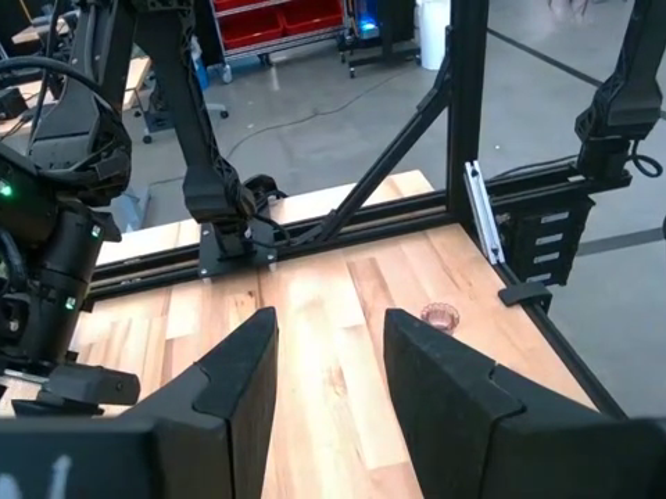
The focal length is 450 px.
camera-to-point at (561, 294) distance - 164 centimeters
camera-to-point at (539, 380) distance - 51 centimeters
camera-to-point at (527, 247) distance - 79 centimeters
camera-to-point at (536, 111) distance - 282 centimeters
